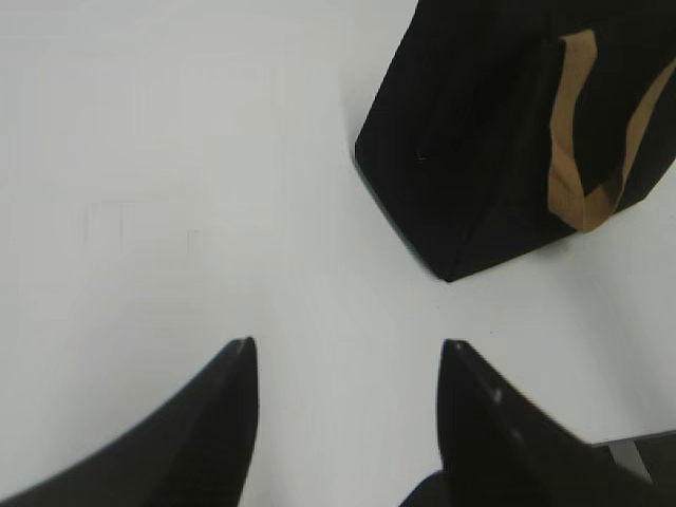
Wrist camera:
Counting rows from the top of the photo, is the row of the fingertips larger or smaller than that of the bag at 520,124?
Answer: larger
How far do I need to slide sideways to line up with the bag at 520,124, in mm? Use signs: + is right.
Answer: 95
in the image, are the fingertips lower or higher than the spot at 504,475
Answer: higher
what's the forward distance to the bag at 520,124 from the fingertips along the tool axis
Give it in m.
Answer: 0.189
